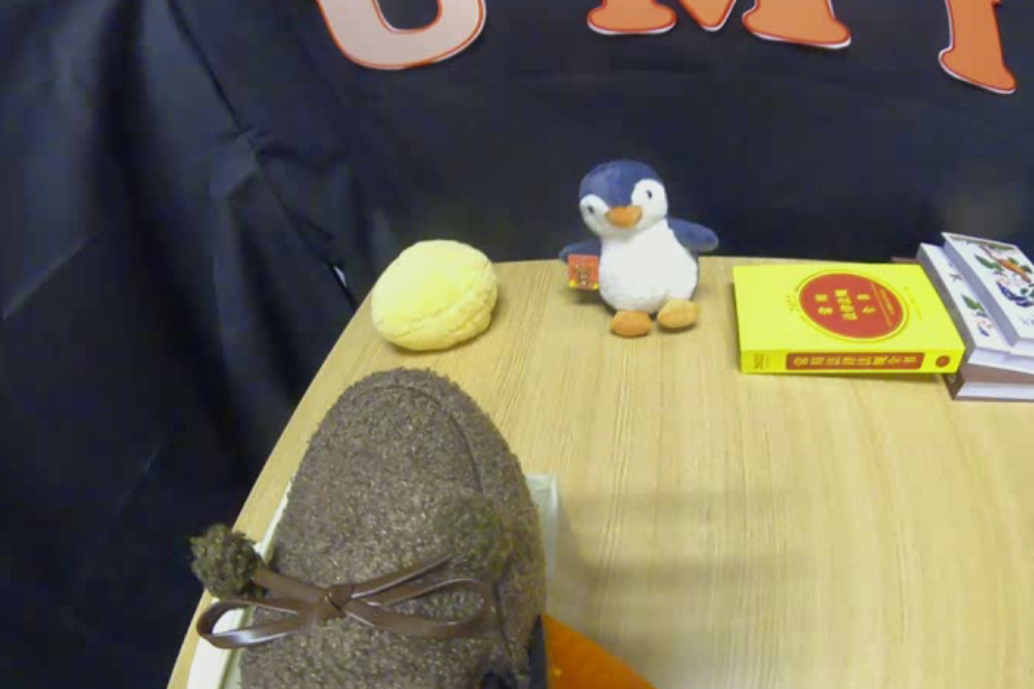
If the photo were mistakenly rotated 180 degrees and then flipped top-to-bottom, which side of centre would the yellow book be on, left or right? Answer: Left.
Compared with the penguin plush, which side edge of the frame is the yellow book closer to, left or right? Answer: Right.
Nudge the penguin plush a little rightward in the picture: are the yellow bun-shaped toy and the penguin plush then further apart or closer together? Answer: Further apart.
